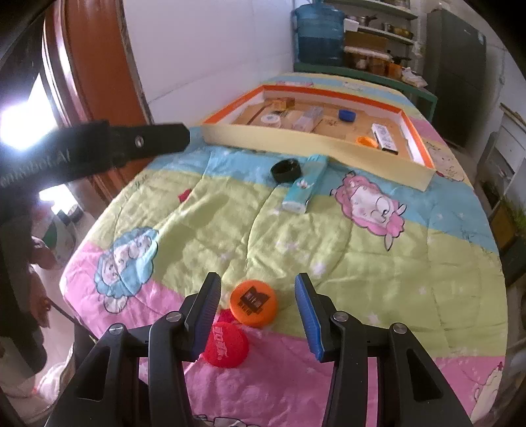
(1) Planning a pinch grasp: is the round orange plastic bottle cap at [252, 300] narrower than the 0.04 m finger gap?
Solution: Yes
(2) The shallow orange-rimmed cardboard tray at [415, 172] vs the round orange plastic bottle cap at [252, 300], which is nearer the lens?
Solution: The round orange plastic bottle cap
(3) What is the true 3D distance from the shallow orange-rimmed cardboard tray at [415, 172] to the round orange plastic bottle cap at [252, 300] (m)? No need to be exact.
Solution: Around 0.21 m
